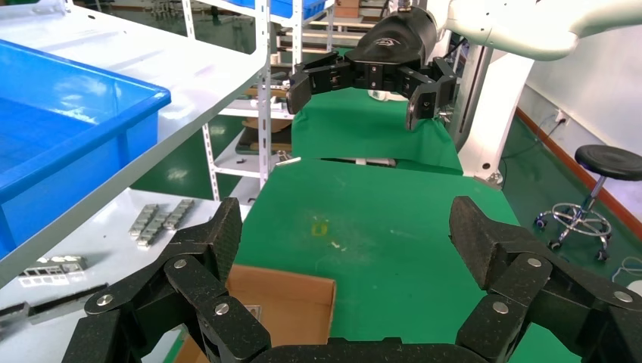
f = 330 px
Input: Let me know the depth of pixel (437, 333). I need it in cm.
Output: Approximately 50.2 centimetres.
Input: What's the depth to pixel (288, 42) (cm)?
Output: The depth is 250.6 centimetres.
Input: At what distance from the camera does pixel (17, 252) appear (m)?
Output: Somewhere near 0.238 metres.
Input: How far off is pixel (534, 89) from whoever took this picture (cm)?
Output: Depth: 353.3 centimetres.
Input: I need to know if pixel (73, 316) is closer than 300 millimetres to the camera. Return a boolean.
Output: False
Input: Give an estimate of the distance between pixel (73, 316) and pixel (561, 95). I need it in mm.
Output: About 3860 millimetres, straight-line.
